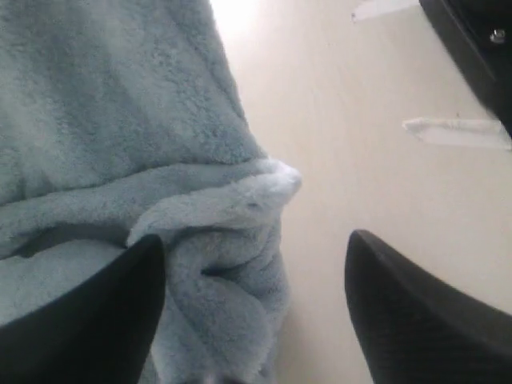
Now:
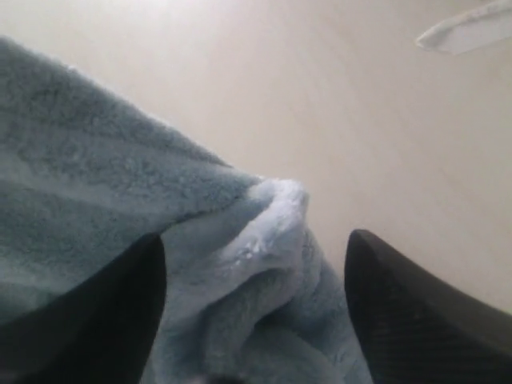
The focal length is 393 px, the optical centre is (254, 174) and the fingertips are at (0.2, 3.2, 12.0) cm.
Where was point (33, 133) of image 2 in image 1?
[160, 15]
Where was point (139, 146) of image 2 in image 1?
[209, 76]
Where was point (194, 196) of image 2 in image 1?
[221, 138]
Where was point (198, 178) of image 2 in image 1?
[231, 125]
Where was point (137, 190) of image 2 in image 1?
[190, 105]
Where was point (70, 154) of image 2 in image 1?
[171, 47]
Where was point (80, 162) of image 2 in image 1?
[173, 56]
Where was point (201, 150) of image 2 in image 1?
[241, 109]
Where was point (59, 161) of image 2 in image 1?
[162, 46]
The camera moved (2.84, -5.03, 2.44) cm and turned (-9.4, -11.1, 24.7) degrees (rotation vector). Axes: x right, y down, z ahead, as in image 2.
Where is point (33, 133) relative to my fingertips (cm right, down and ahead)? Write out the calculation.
Same point in image 1: (160, 15)
Lens distortion: small
Corrected for the turn = (160, 15) rotated by (9.4, 11.1, -24.7) degrees = (159, -14)
Shift in y = -14 - 133 = -147 px
Pixels from centre = -14 - 174 = -188 px
Depth = (focal length × move down - pixels from centre × move ahead) / shift = (393 × (-5.03) - (-188) × 2.44) / (-147) = (-1976.79 - (-458.72)) / (-147) = -1518.07 / (-147) = 10.3 cm
Right of the camera = (x - centre x) × depth / focal length = (33 - 254) × 10.3 / 393 = -5.8 cm
Down from the camera = (y - centre y) × depth / focal length = (133 - 174) × 10.3 / 393 = -1.1 cm
Offset = (right, down, depth) - fingertips = (-5.8, -1.1, 10.3) - (0.2, 3.2, 12.0) = (-6.0, -4.3, -1.7) cm
Between the fingers? no
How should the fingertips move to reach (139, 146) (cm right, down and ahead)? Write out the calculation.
Same point in image 1: (209, 76)
Lens distortion: small
Corrected for the turn = (209, 76) rotated by (9.4, 11.1, -24.7) degrees = (230, 21)
Shift in y = 21 - 146 = -125 px
Pixels from centre = 21 - 174 = -153 px
Depth = (focal length × move down - pixels from centre × move ahead) / shift = (393 × (-5.03) - (-153) × 2.44) / (-125) = (-1976.79 - (-373.32)) / (-125) = -1603.47 / (-125) = 12.8 cm
Right of the camera = (x - centre x) × depth / focal length = (139 - 254) × 12.8 / 393 = -3.7 cm
Down from the camera = (y - centre y) × depth / focal length = (146 - 174) × 12.8 / 393 = -0.9 cm
Offset = (right, down, depth) - fingertips = (-3.7, -0.9, 12.8) - (0.2, 3.2, 12.0) = (-3.9, -4.1, 0.8) cm
Between the fingers? no
